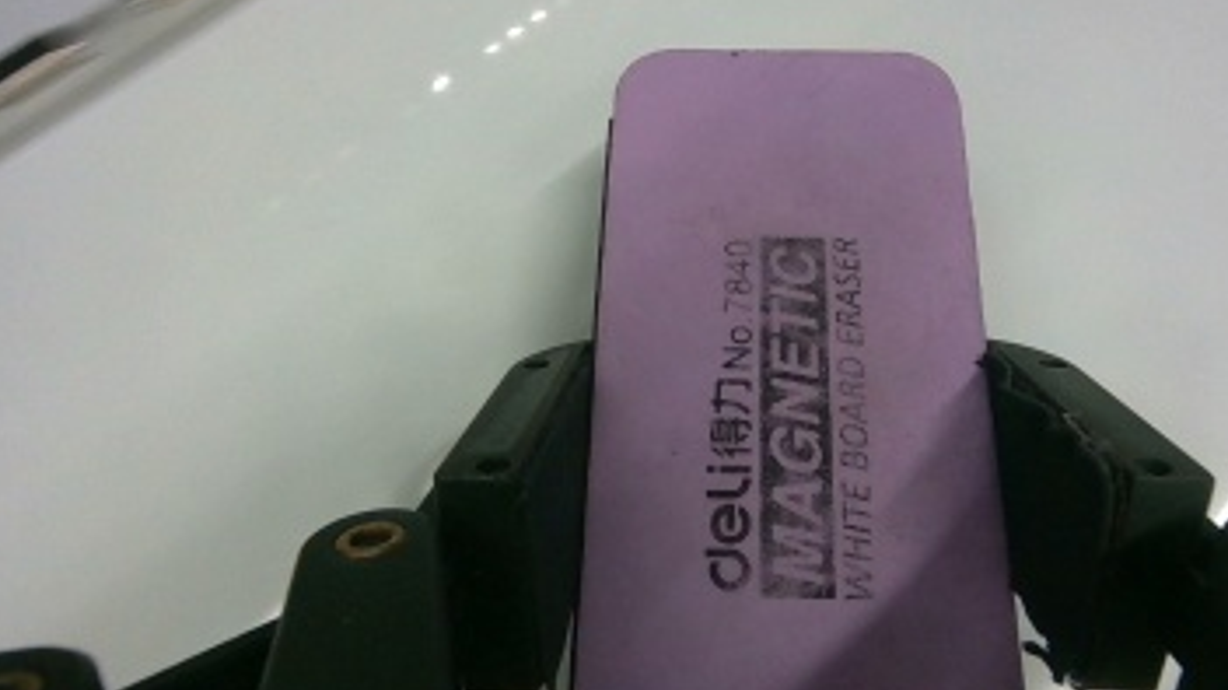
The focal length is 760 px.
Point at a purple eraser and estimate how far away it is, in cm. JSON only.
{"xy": [799, 663], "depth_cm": 7.8}
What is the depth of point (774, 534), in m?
0.08
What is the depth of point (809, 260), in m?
0.09
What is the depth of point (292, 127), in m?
0.14
